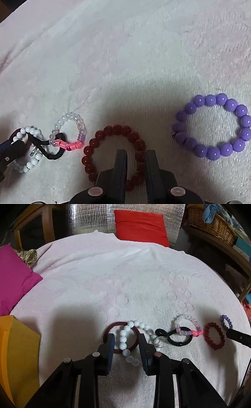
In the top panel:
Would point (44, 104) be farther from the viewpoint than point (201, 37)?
yes
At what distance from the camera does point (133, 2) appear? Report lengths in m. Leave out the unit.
0.291
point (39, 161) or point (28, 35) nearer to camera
point (39, 161)
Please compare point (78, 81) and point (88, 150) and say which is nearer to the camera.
point (88, 150)
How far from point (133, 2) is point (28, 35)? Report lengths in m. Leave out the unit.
0.351
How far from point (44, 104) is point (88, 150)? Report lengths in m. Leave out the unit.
0.129
